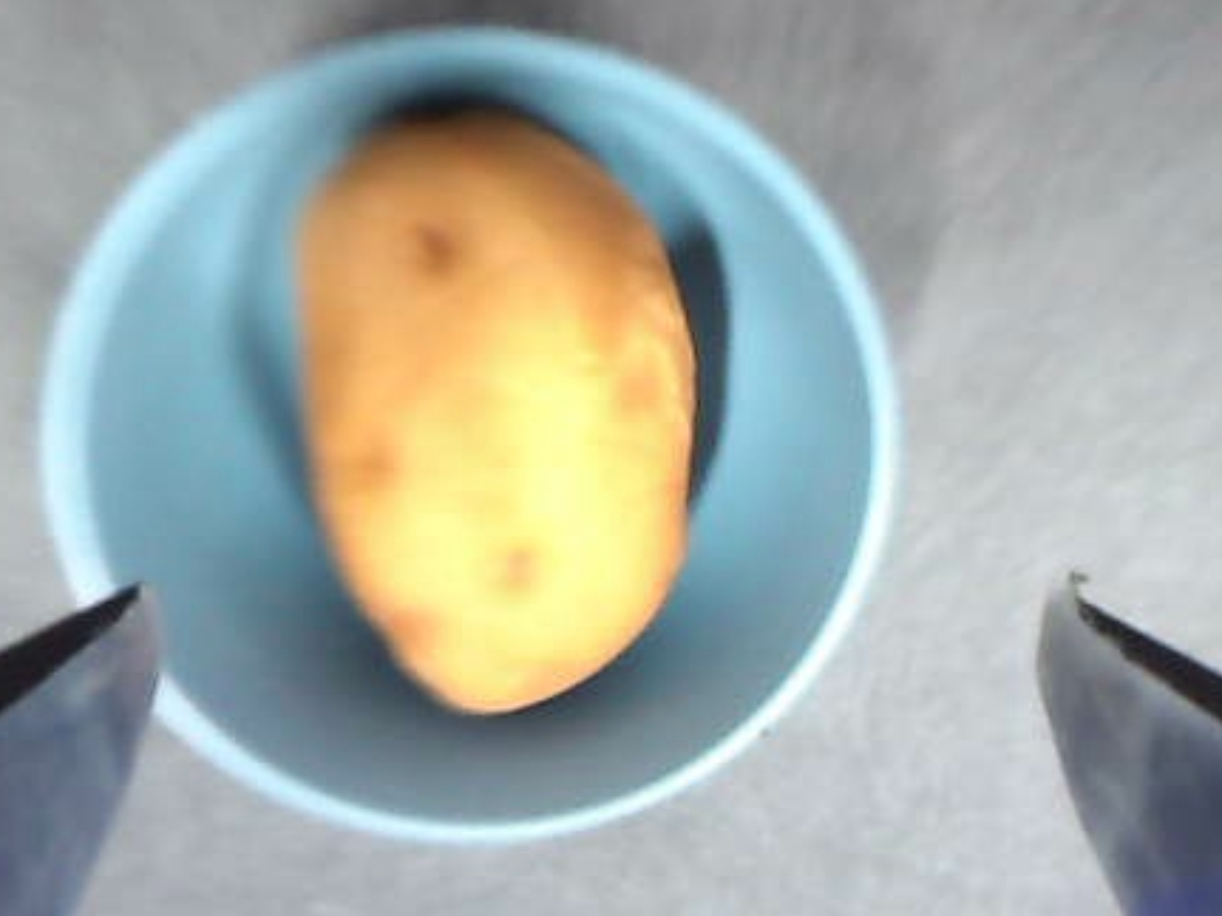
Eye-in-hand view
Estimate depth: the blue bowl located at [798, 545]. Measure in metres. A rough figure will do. 0.21 m.
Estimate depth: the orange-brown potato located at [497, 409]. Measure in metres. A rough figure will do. 0.18 m.
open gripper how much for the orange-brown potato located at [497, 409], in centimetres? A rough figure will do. 6 cm.
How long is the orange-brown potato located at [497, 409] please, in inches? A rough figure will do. 4 in.
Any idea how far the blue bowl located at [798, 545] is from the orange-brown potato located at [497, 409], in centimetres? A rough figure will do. 6 cm.
